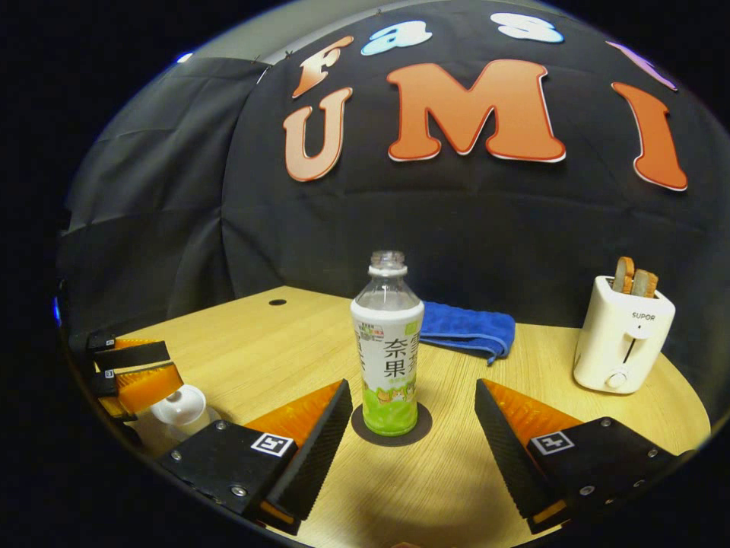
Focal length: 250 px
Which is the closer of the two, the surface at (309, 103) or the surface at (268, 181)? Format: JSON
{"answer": "surface at (309, 103)"}
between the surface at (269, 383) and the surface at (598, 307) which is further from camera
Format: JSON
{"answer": "surface at (269, 383)"}
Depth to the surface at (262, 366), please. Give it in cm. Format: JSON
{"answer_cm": 34.4}
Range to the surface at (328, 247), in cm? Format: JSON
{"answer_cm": 66.0}
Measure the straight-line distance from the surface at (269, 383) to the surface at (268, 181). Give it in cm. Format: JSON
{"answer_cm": 66.2}
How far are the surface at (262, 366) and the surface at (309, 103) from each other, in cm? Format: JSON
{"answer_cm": 76.5}
